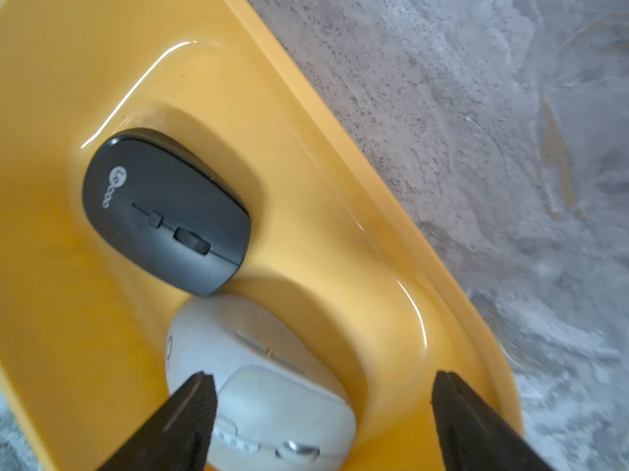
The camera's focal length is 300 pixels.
the move, not forward, that aims the claw at the black mouse at pixel column 160, row 208? Measure in centimeters. Use a full sentence. For a straight-on approach to the black mouse at pixel column 160, row 208, shift the end effector 7.9 cm left and 2.6 cm up.
At what distance from the camera does the black mouse at pixel column 160, row 208 appear? Measure in centimeters. Use a full sentence. The camera sees the black mouse at pixel column 160, row 208 at a depth of 14.4 cm.
